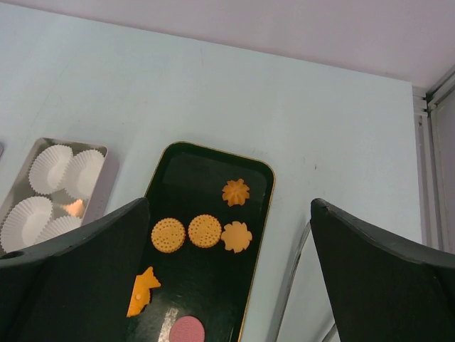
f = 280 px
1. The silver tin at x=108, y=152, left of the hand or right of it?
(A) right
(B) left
(B)
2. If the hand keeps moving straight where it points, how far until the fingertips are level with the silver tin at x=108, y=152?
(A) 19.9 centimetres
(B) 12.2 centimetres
(A)
